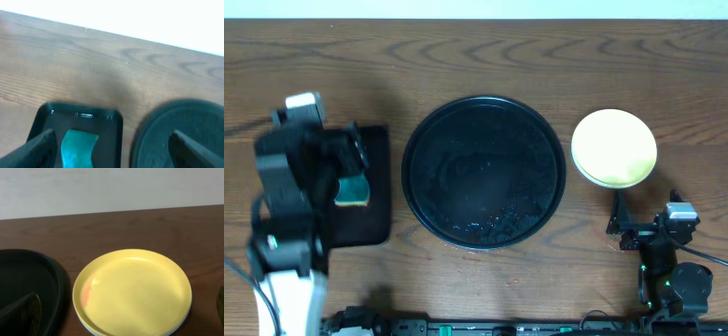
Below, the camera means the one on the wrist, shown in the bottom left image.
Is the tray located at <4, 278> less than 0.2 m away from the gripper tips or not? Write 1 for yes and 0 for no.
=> 0
